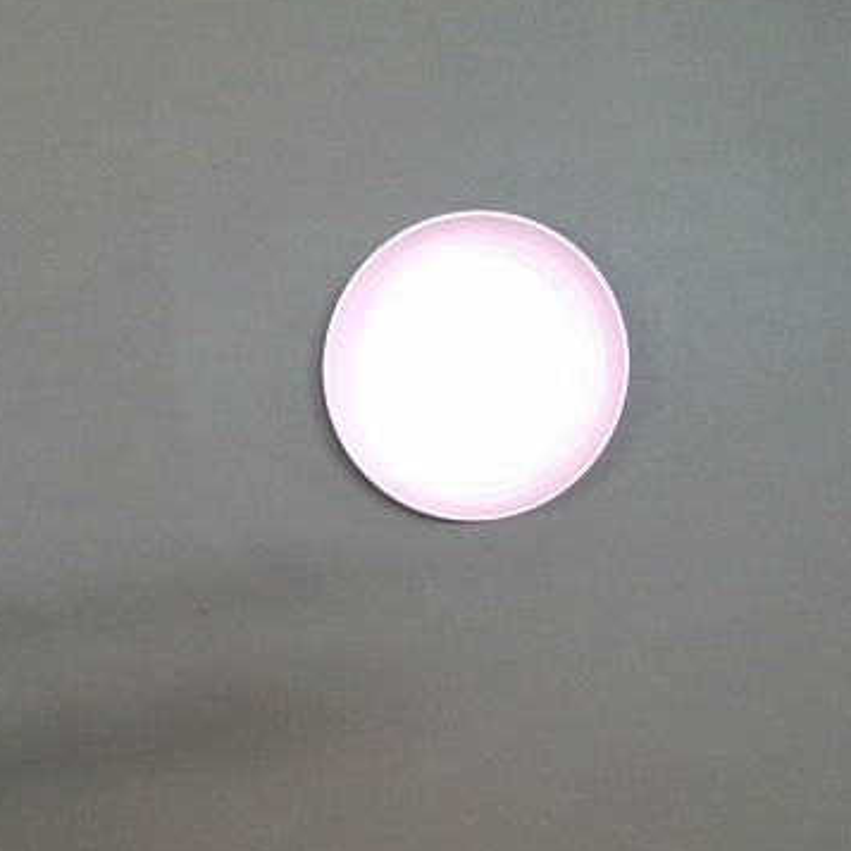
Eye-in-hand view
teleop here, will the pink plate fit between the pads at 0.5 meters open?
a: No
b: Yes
b

